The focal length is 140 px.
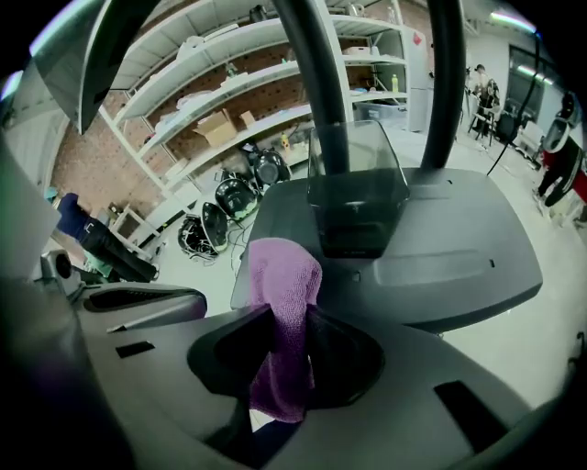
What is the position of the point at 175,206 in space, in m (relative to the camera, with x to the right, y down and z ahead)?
(-1.827, -0.504, 1.824)

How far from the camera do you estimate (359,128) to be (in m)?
0.101

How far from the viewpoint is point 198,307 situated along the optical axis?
0.281 ft

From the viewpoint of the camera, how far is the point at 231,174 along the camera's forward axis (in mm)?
1124

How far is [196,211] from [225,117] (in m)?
1.002

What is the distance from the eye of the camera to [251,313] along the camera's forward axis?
0.080 metres

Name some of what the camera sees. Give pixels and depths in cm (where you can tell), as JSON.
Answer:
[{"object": "base plate", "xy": [440, 248]}, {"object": "clear box", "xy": [357, 196]}, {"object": "cloth", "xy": [279, 320], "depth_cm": 8.6}]

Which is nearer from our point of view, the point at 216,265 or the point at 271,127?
the point at 216,265

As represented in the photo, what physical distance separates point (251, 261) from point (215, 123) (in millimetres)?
1309

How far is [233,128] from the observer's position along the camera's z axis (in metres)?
0.955

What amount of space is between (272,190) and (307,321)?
9.03 inches

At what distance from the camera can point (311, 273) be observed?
0.321 ft

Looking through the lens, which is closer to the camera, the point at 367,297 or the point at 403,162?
the point at 367,297

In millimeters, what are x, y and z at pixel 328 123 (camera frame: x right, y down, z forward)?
(57, -169, 168)

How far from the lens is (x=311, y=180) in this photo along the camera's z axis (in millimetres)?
102

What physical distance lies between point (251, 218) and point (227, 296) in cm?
70.1

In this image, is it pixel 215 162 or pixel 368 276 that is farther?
pixel 215 162

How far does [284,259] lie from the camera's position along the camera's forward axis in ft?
0.352
